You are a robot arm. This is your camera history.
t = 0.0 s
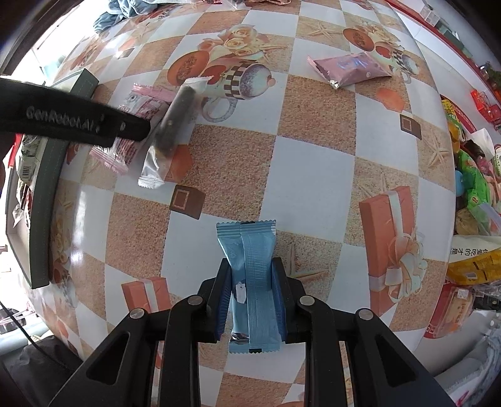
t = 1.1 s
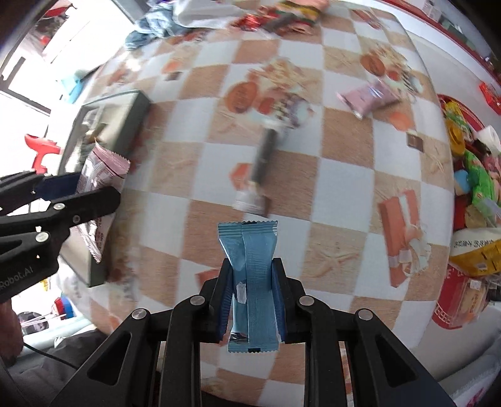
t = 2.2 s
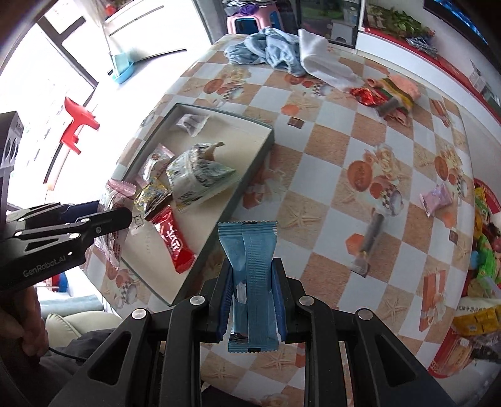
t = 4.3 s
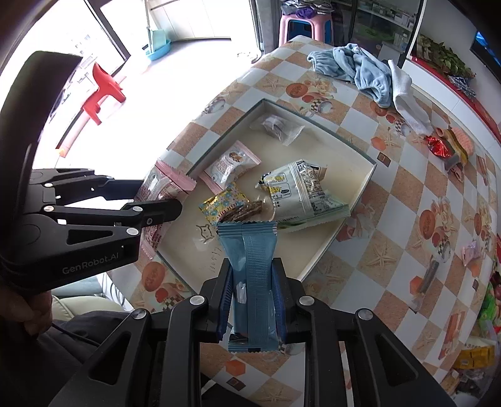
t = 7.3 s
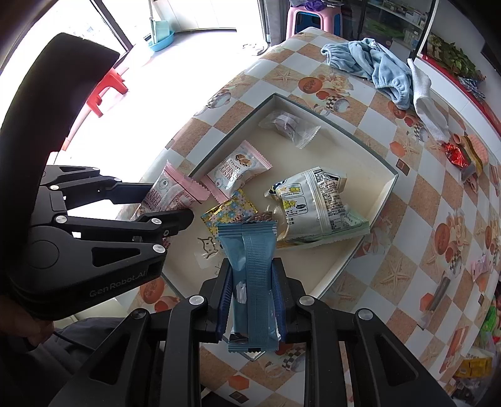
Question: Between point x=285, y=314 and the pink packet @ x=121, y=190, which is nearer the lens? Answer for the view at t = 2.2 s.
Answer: Point x=285, y=314

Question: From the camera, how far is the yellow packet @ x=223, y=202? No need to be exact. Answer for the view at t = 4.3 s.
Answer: Approximately 25 centimetres

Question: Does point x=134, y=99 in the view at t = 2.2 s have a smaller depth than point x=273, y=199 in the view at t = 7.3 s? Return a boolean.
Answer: False

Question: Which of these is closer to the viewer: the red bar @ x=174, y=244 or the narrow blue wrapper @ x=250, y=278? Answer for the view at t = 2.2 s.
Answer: The narrow blue wrapper

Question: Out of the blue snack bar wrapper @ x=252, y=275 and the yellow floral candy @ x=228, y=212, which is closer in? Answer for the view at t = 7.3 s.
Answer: The blue snack bar wrapper

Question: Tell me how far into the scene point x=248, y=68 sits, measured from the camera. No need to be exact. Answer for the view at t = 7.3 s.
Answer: Approximately 30 centimetres

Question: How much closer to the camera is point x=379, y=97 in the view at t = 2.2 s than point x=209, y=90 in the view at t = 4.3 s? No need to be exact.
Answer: 87 centimetres

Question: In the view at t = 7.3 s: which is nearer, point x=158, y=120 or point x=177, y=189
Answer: Point x=177, y=189

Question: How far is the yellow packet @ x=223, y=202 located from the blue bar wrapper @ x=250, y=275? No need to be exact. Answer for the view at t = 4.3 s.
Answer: Approximately 15 centimetres

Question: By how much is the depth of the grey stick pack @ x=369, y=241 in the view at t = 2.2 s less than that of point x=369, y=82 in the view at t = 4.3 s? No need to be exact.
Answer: 5 centimetres

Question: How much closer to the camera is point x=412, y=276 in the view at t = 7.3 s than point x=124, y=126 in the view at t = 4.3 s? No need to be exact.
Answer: 100 centimetres

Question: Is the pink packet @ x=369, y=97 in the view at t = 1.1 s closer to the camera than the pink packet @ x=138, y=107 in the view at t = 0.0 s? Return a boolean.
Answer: False

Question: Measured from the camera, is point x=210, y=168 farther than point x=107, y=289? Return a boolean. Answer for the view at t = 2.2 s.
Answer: False

